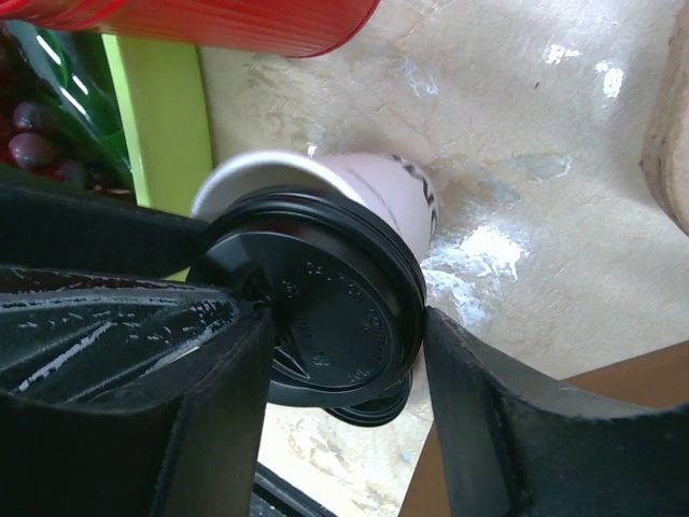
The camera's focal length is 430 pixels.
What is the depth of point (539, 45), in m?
0.187
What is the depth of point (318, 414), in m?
0.330
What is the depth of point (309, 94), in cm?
23.9
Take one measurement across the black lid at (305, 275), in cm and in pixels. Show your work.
True span ≈ 7.7 cm
Endpoints: (252, 194), (382, 390)
Apparent span = √((382 − 252)² + (390 − 194)²) = 235 px
